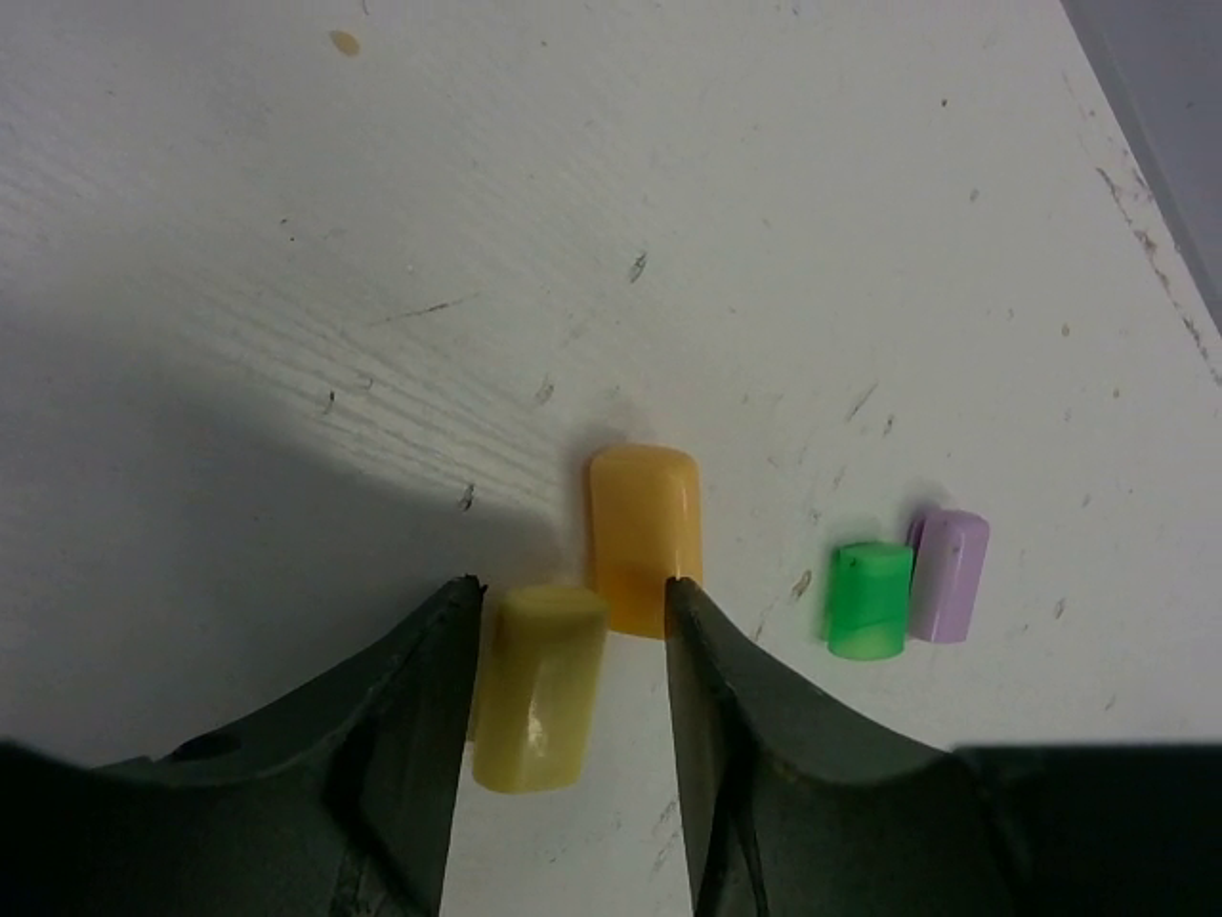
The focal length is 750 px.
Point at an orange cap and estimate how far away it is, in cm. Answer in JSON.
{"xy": [642, 526], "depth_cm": 15.4}
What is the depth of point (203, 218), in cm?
11.4
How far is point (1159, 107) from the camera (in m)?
0.28
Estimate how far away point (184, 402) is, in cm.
11.7
